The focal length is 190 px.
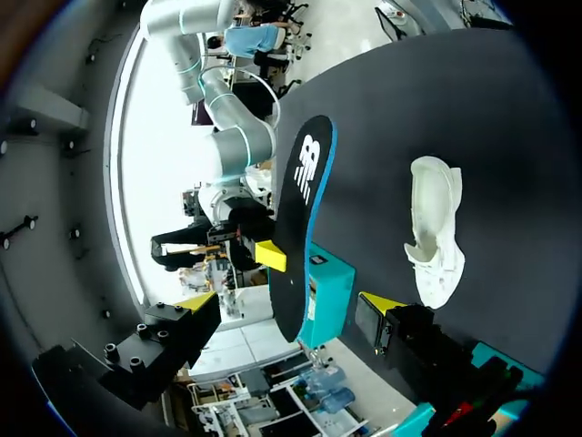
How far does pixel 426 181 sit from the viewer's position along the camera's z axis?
0.260 m

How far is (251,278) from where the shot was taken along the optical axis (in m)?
3.518

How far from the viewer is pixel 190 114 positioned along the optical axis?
239.2 centimetres

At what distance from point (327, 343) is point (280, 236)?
7.972ft

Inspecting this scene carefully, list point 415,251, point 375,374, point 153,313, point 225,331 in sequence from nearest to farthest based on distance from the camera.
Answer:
1. point 153,313
2. point 415,251
3. point 375,374
4. point 225,331

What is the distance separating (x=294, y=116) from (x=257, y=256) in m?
0.735

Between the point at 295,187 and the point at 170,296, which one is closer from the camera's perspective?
the point at 295,187

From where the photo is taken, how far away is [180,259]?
2.101m

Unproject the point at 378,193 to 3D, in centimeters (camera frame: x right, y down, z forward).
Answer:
(22.5, -7.5, 44.5)

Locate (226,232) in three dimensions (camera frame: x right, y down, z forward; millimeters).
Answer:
(-86, 13, 256)

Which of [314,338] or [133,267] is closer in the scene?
[314,338]

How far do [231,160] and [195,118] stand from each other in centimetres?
283.2

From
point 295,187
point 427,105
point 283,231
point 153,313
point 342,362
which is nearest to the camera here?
point 153,313

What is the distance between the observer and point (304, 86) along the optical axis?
0.651m

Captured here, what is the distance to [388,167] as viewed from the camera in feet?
1.327

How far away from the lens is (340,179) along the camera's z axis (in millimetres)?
567

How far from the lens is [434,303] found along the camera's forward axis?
0.892 ft

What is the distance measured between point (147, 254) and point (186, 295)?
1.074 m

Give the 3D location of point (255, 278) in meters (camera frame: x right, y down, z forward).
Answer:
(-0.644, 1.029, 3.456)

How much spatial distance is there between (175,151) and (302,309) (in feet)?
10.264

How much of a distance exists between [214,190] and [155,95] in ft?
10.752

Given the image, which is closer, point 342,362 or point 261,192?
point 342,362

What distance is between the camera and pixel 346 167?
1.758 feet
